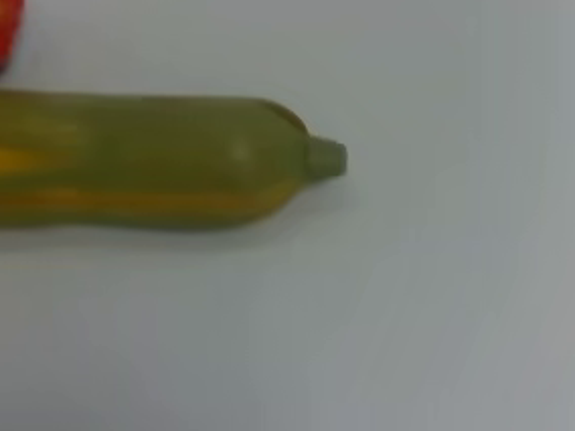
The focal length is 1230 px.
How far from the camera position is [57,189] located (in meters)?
0.460

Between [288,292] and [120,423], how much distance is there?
3.00 inches

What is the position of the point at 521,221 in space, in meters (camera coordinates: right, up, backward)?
(0.090, -0.002, -0.471)

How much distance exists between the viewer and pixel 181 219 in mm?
466

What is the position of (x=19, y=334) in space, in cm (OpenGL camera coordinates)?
(-9.9, -4.4, -46.9)

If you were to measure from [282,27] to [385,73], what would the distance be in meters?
0.049

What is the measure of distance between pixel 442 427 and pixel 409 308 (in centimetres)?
4.5

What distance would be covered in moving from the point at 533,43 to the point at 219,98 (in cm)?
13.4

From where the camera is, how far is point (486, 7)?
50.9cm

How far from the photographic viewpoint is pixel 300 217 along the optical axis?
1.570ft

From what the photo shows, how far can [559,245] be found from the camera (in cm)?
46.6

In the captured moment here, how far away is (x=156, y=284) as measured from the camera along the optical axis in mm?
472

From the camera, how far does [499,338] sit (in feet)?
1.489

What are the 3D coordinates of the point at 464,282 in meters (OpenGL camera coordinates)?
(0.066, -0.025, -0.463)

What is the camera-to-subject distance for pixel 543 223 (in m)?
0.470

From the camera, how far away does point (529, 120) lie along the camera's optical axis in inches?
19.17

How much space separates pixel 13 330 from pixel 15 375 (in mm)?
17

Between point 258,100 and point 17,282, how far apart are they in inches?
4.50
